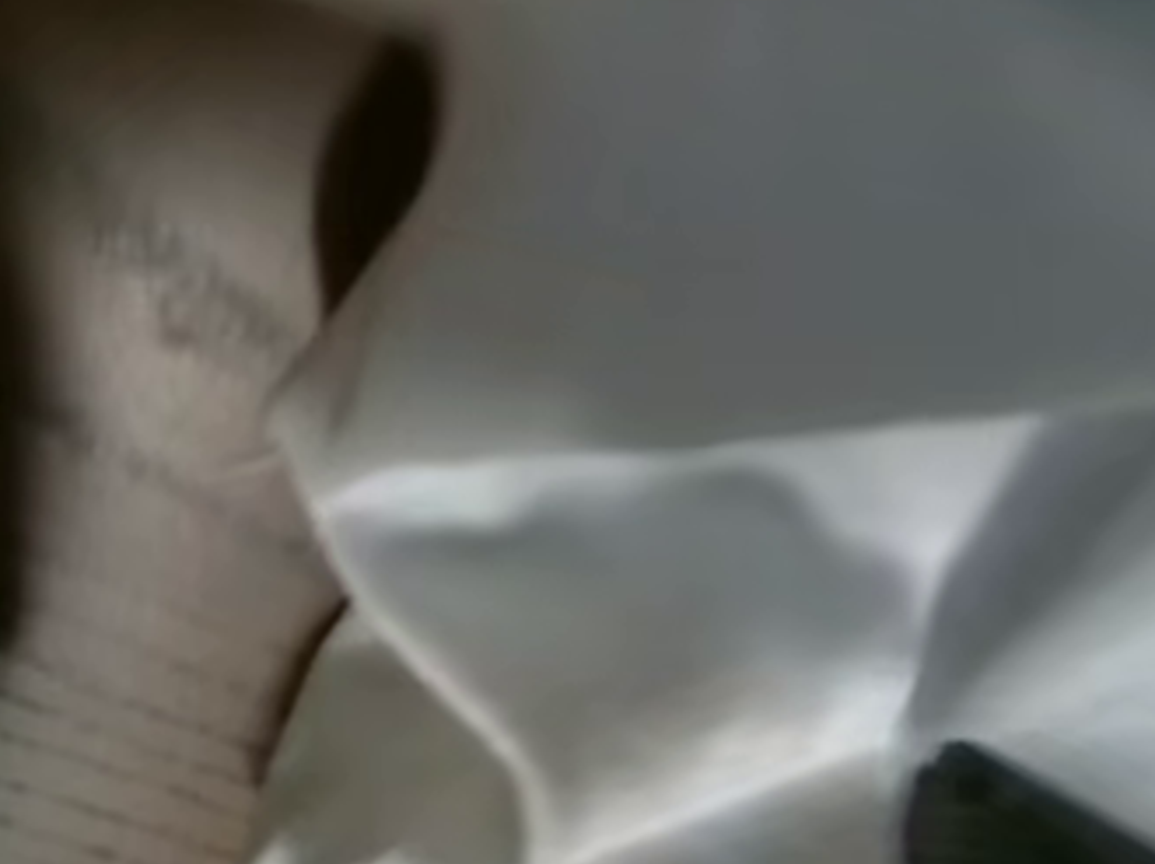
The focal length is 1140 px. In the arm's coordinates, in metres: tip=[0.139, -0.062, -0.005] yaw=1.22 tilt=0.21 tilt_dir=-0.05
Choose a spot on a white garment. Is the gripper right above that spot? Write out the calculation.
White garment: pixel (908, 393)
Where the gripper would land: (420, 809)
Error right in the image ≈ 0.032 m
Error up in the image ≈ 0.040 m
Image right, in the arm's axes = (cos(yaw), sin(yaw)) = (cos(1.22), sin(1.22)) = (0.344, 0.939)
Image up, in the arm's axes = (-sin(yaw), cos(yaw)) = (-0.939, 0.344)
Move = error right * image right + error up * image up = 0.032 * (0.344, 0.939) + 0.040 * (-0.939, 0.344) = (-0.027, 0.044) m
New position = tip + move = (0.139, -0.062) + (-0.027, 0.044) = (0.112, -0.018) m
Distance to move = sqrt((-0.027)^2 + 0.044^2) = 0.052 m
Lined up (within 0.02 m)? 0.052 >= 0.02, so no
